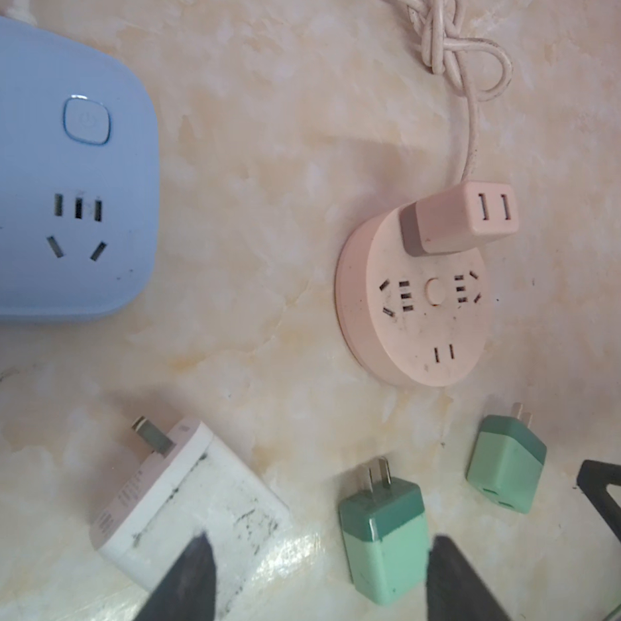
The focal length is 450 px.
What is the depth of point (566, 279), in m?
0.382
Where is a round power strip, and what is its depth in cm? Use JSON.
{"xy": [415, 317], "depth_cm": 24.3}
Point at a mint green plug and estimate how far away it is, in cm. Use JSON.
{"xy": [383, 541], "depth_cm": 21.7}
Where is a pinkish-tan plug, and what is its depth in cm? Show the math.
Position in the image: (462, 218)
Opposite edges: (418, 229), (516, 201)
Apparent size = √((516 - 418)² + (229 - 201)²) = 102 px
Real size ≈ 5.0 cm
Depth = focal length · real size / apparent size = 450 · 5.0 / 102 = 22.1 cm
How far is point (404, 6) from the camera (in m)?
0.312
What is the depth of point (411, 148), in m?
0.299
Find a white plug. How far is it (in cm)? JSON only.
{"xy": [181, 503], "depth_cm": 16.5}
